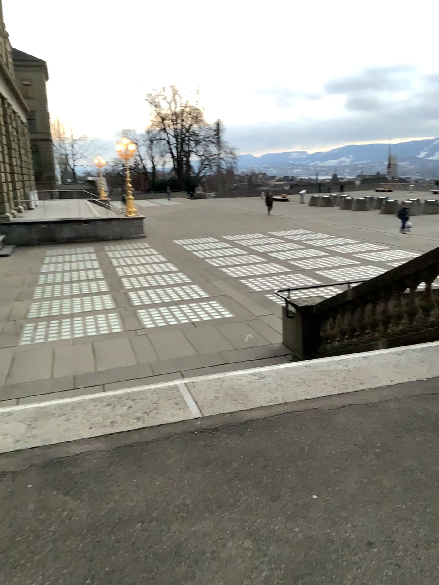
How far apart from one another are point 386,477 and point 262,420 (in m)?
0.83

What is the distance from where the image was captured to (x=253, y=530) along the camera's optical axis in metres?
2.12

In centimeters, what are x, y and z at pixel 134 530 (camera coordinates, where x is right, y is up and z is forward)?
(-37, -107, 213)

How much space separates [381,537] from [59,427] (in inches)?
77.3

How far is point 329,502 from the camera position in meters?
2.29

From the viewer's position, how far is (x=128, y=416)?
125 inches

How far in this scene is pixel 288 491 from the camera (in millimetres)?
2371

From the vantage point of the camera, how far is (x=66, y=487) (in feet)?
8.06

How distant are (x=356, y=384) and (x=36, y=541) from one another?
7.63 feet

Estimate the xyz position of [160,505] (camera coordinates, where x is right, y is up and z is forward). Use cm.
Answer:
(-28, -104, 230)

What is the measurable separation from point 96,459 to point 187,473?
0.54 m

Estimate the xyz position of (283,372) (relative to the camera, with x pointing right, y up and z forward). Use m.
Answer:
(0.51, -0.67, 3.78)

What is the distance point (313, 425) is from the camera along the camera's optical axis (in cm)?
297

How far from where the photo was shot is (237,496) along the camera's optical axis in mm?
2344

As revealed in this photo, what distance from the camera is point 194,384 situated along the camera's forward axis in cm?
367

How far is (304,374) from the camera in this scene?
3.73m
